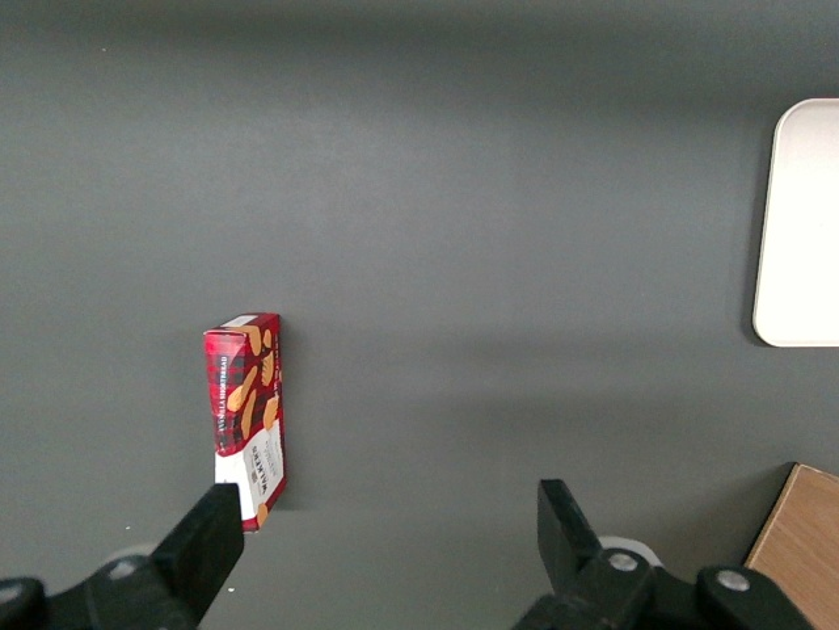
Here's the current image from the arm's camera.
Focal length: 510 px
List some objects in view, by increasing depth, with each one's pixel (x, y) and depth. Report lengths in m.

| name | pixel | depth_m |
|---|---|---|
| red cookie box | [243, 358] | 0.461 |
| brown wooden block | [797, 546] | 0.541 |
| white plastic tray | [797, 294] | 0.556 |

